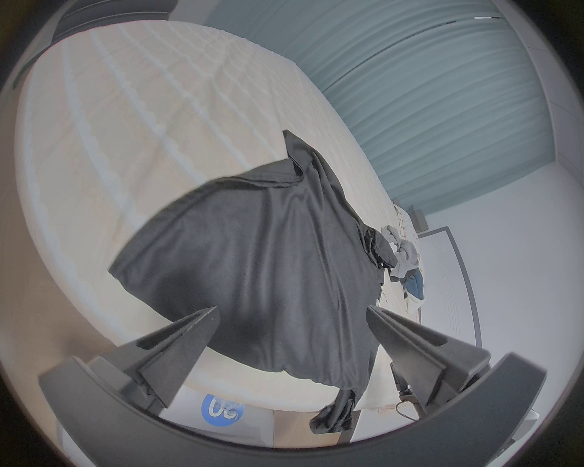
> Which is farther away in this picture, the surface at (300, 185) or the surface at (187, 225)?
the surface at (300, 185)
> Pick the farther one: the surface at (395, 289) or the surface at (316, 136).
The surface at (395, 289) is the farther one.
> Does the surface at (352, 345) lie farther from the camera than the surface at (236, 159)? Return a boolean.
True
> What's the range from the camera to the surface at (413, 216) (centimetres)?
Estimated at 151.4 centimeters.
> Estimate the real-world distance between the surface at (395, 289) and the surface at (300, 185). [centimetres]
Approximately 62.0 centimeters.
